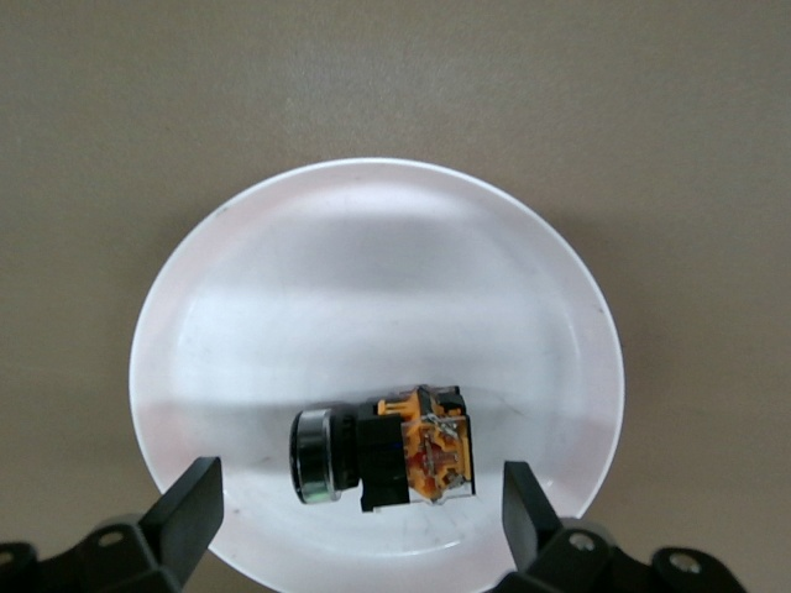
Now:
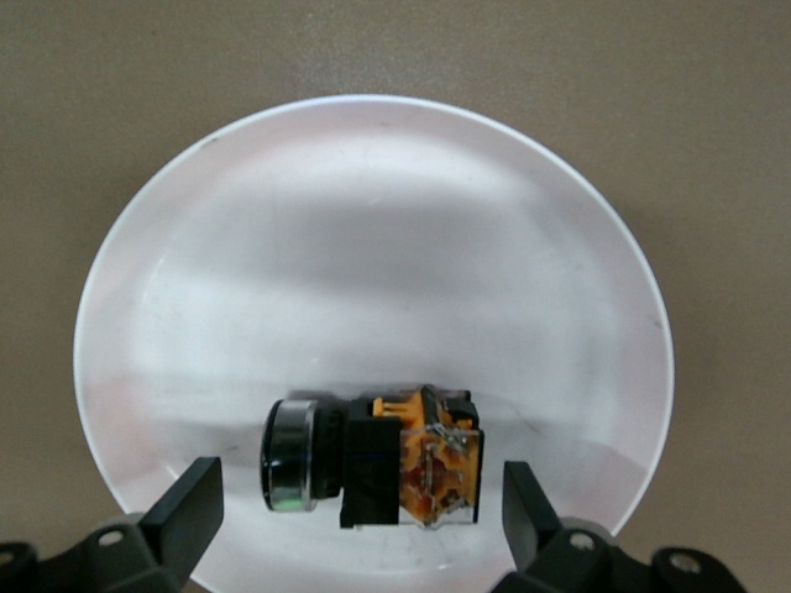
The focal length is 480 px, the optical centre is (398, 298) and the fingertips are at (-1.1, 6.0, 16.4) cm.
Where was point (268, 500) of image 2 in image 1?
[301, 495]
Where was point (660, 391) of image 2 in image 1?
[613, 365]
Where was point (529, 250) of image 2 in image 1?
[490, 262]
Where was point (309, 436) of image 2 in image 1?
[327, 438]
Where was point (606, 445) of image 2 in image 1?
[577, 418]
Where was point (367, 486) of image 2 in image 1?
[381, 474]
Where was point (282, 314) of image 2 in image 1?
[295, 340]
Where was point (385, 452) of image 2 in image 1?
[391, 443]
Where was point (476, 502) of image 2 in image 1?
[472, 476]
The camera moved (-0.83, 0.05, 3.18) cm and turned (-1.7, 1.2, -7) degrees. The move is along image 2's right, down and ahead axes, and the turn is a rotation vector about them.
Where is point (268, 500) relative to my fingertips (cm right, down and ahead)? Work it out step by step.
Match in image 1: (301, 495)
Lens distortion: small
Corrected for the turn = (301, 495) rotated by (1.7, -1.2, 7) degrees = (269, 466)
Shift in y = 466 - 500 = -34 px
Pixels from centre = 466 - 298 = 168 px
Depth = (focal length * move down - pixels from centre * move ahead) / shift = (480 * 0.05 - 168 * 3.18) / (-34) = (24 - 534.24) / (-34) = -510.24 / (-34) = 15.0 cm
Right of the camera = (x - centre x) * depth / focal length = (268 - 398) * 15.0 / 480 = -4.1 cm
Down from the camera = (y - centre y) * depth / focal length = (500 - 298) * 15.0 / 480 = 6.3 cm
Offset = (right, down, depth) - fingertips = (-4.1, 6.3, 15.0) - (-1.1, 6.0, 16.4) = (-3.0, 0.3, -1.4) cm
Would the fingertips close on that exact spot? maybe
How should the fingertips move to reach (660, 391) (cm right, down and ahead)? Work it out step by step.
Match in image 1: (613, 365)
Lens distortion: small
Corrected for the turn = (613, 365) rotated by (1.7, -1.2, 7) degrees = (591, 375)
Shift in x = 591 - 660 = -69 px
Pixels from centre = 591 - 398 = 193 px
Depth = (focal length * move right - pixels from centre * move ahead) / shift = (480 * (-0.83) - 193 * 3.18) / (-69) = (-398.4 - 613.74) / (-69) = -1012.14 / (-69) = 14.7 cm
Right of the camera = (x - centre x) * depth / focal length = (660 - 398) * 14.7 / 480 = 8.0 cm
Down from the camera = (y - centre y) * depth / focal length = (391 - 298) * 14.7 / 480 = 2.8 cm
Offset = (right, down, depth) - fingertips = (8.0, 2.8, 14.7) - (-1.1, 6.0, 16.4) = (9.1, -3.2, -1.7) cm
Would the fingertips close on that exact spot? no
